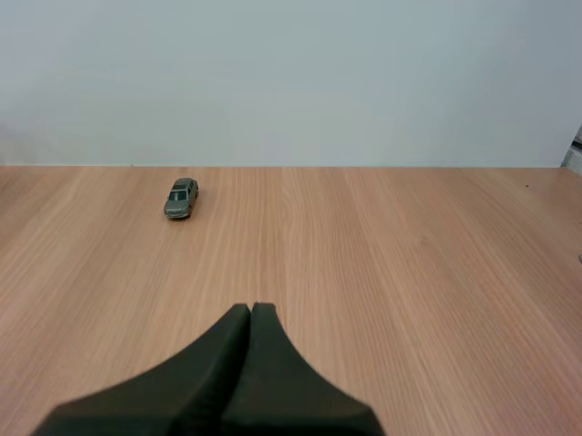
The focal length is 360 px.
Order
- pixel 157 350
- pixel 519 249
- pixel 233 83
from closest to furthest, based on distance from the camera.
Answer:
pixel 157 350
pixel 519 249
pixel 233 83

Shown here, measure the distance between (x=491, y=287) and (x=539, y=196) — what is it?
0.208 meters

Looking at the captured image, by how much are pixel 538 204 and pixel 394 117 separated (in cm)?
20.4

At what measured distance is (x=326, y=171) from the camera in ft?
1.569

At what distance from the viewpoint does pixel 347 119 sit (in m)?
0.453

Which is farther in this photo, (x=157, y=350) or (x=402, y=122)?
(x=402, y=122)

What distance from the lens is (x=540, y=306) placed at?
28.8cm

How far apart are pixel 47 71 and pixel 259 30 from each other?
247 mm

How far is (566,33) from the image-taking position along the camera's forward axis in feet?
1.340

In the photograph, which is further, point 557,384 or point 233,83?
point 233,83

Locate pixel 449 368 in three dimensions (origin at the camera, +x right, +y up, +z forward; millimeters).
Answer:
(109, -104, 240)

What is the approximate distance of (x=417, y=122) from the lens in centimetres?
46.1

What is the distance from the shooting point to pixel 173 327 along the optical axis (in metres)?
0.263

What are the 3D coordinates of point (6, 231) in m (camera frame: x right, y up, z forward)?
(-0.284, -0.013, 0.352)

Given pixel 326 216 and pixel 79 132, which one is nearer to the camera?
pixel 326 216

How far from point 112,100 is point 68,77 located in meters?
0.051

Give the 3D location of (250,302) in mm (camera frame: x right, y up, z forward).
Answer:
(-32, -68, 285)

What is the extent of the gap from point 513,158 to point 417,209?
0.691 feet

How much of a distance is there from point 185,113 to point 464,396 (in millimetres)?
406

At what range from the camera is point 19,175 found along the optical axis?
1.468 ft

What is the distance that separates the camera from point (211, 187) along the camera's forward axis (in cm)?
43.6

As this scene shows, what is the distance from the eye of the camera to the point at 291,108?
44.2 centimetres

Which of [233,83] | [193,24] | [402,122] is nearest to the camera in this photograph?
[193,24]
